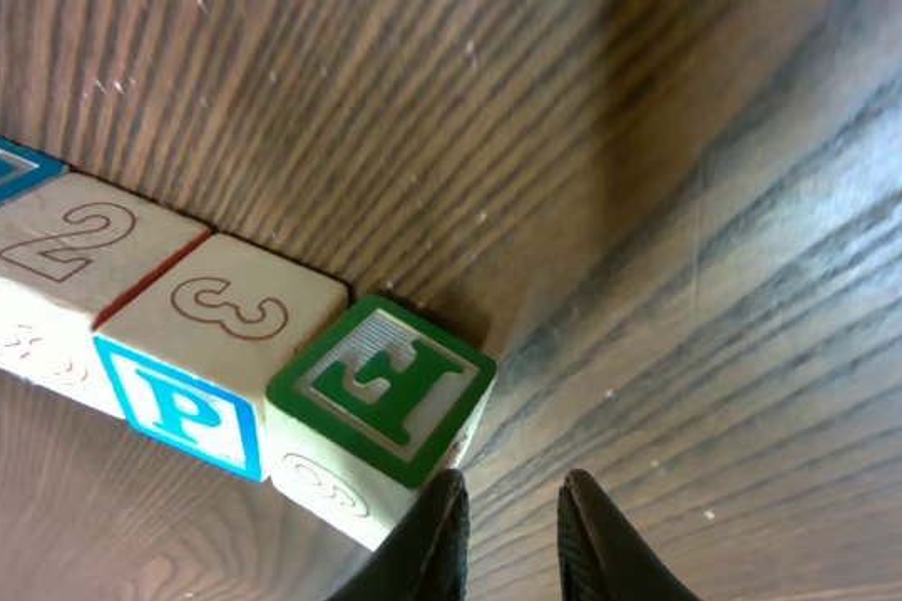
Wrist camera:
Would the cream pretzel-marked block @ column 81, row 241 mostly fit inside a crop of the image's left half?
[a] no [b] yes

b

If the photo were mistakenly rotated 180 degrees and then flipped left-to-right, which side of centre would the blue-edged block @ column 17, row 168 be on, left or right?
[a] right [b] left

b

